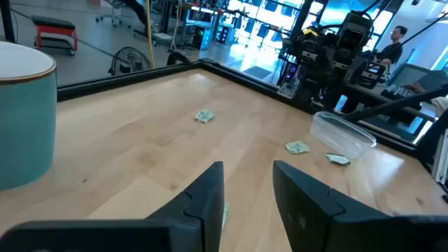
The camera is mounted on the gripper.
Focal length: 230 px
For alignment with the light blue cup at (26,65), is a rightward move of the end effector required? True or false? false
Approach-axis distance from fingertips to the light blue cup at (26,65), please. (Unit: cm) 10.9cm
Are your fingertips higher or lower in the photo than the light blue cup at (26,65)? lower
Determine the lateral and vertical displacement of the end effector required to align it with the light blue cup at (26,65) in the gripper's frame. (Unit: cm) left by 18.7cm / up by 4.0cm
